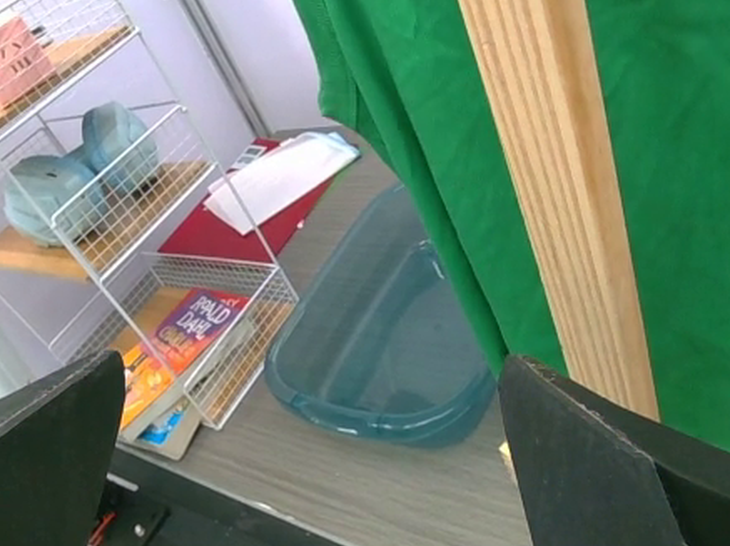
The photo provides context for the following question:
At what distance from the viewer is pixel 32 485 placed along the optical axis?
99 millimetres

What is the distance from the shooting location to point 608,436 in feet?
0.306

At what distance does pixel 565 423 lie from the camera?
0.110 metres

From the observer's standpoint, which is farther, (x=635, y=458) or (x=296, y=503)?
(x=296, y=503)

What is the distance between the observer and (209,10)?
1160 millimetres

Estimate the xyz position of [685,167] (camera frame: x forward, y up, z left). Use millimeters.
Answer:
(339, 53, -161)

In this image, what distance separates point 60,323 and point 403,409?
1.832ft

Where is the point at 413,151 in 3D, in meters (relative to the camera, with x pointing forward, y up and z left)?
(0.407, 0.075, -0.029)

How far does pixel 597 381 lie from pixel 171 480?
53.3cm

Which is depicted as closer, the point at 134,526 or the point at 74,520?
the point at 74,520

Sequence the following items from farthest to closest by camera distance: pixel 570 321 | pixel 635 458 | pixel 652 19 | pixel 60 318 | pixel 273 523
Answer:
1. pixel 60 318
2. pixel 273 523
3. pixel 570 321
4. pixel 652 19
5. pixel 635 458

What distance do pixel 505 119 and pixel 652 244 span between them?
15.3cm

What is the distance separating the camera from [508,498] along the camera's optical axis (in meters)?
0.573

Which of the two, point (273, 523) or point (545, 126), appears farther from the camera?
point (273, 523)

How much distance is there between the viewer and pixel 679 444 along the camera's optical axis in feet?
0.307

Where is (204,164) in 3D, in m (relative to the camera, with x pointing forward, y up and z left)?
(0.710, 0.119, 0.177)

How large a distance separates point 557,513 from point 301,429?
2.037 ft

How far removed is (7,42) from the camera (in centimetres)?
53.0

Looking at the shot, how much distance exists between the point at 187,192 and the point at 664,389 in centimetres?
48.7

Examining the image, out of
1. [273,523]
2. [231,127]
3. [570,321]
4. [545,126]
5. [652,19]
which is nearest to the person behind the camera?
[545,126]

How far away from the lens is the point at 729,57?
29.4 cm

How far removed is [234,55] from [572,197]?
1.060 meters

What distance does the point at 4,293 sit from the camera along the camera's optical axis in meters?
0.871
